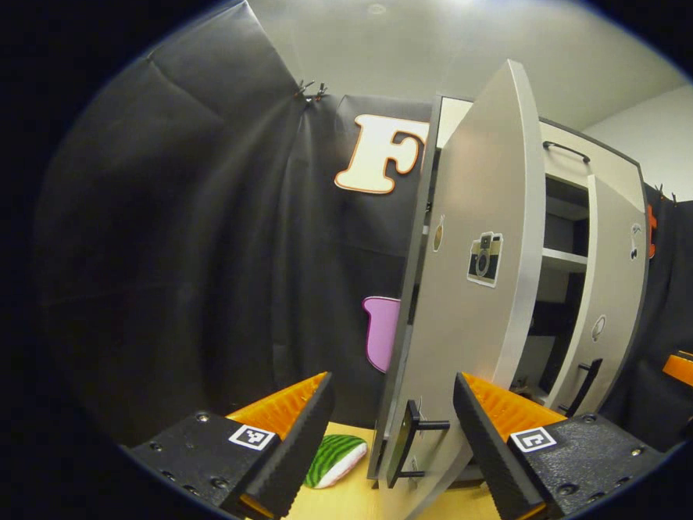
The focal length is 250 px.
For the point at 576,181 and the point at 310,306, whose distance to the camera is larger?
the point at 310,306

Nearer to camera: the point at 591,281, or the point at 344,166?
the point at 591,281

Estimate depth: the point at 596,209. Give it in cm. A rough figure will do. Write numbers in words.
thirteen centimetres

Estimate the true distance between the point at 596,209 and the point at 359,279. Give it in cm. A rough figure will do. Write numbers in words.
sixty-six centimetres

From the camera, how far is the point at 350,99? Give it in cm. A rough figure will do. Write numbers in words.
seventy-five centimetres

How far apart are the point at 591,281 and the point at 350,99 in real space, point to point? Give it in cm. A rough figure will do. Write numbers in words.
ninety-five centimetres

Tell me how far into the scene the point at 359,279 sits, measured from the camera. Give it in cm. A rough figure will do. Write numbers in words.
seventy-six centimetres

